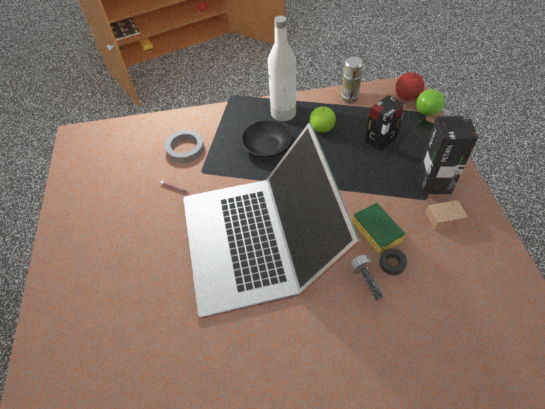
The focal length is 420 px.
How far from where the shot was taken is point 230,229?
3.360ft

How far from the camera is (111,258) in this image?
1.007 m

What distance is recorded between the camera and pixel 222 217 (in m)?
1.048

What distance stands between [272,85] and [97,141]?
0.545 m

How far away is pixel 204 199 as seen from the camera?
108.4cm

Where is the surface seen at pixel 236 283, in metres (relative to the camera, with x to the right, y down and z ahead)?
(-0.079, 0.176, 0.937)

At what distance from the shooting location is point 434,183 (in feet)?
3.403

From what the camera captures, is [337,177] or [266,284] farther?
[337,177]

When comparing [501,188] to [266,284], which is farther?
[501,188]

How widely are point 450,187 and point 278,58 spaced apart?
549 millimetres

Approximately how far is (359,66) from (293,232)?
54.3cm

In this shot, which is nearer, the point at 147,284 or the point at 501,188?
the point at 147,284

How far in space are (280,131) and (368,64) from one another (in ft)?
4.968

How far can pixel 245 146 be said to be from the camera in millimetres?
1166

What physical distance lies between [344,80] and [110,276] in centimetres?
83.6

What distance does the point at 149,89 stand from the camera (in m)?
2.441

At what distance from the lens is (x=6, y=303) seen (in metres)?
1.677

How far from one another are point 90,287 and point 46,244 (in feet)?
0.605

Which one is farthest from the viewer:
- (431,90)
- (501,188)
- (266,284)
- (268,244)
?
(501,188)

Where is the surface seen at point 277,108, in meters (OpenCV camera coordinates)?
(0.015, -0.280, 1.226)

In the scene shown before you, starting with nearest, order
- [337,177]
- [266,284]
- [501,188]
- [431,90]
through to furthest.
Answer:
[266,284] < [337,177] < [431,90] < [501,188]

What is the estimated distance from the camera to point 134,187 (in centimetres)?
113.4

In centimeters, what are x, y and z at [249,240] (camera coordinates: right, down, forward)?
(-5.4, 8.7, 100.2)
